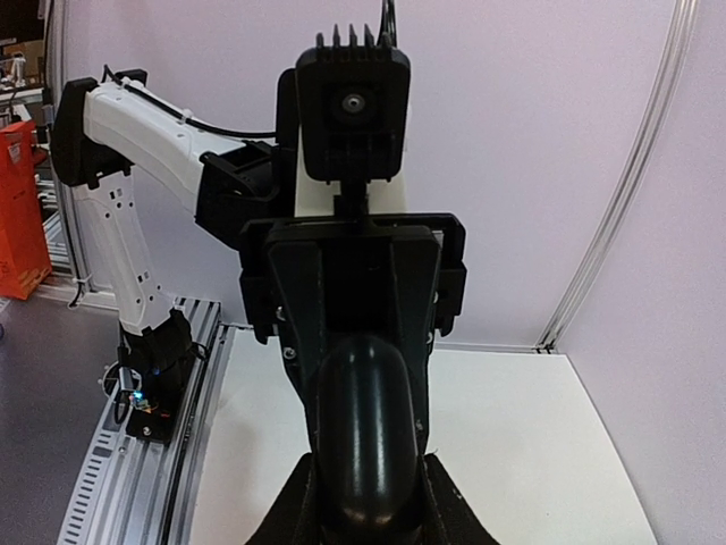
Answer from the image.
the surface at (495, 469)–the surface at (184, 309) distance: 24.1 in
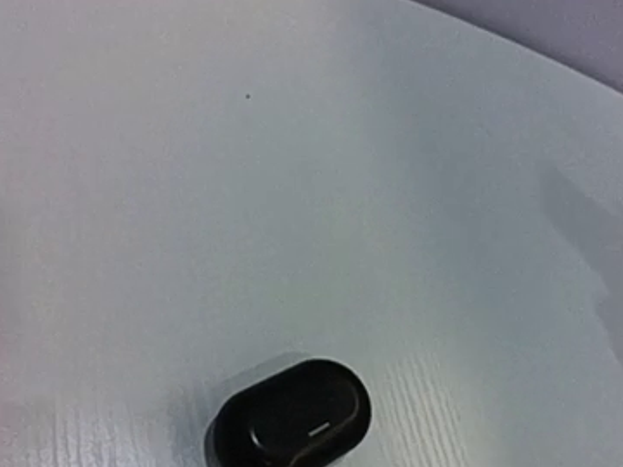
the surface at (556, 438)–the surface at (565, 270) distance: 5.3 in
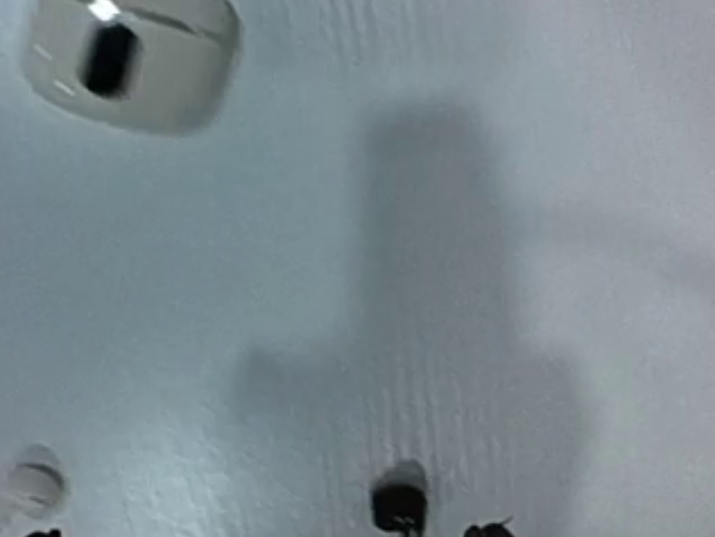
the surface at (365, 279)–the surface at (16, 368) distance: 4.3 in
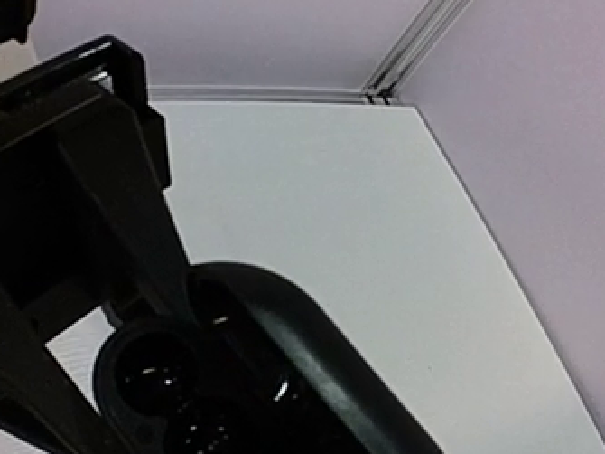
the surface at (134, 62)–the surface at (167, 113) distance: 19.3 in
